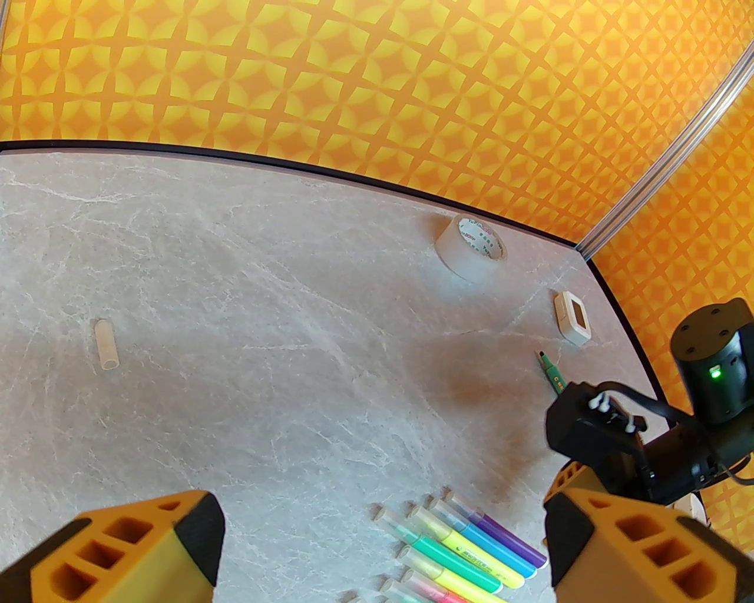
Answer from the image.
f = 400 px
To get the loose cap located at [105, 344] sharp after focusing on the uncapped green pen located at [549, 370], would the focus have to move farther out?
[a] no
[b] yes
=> [a]
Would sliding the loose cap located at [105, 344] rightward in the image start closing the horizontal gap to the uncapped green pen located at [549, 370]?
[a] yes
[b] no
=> [a]
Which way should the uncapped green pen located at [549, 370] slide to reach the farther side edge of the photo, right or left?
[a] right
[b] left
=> [b]
